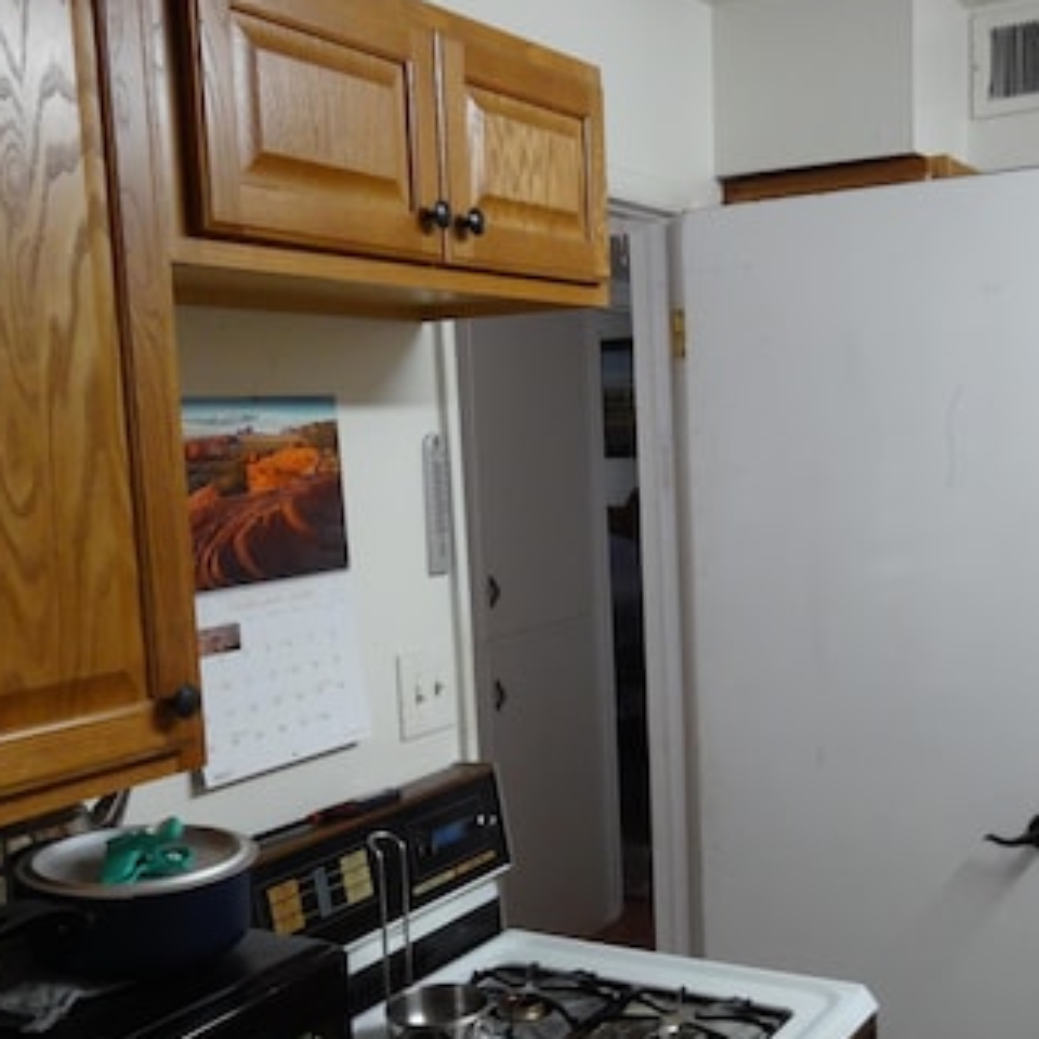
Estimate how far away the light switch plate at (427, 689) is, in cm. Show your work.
Endpoints: (424, 650), (429, 735)
Actual size ≈ 12.7 cm
Apparent size = √((429 − 424)² + (735 − 650)²) = 85 px
Focal length ≈ 1420 px
Distance = focal length × actual size ÷ apparent size = 1420 × 12.7 ÷ 85 = 212.2 cm
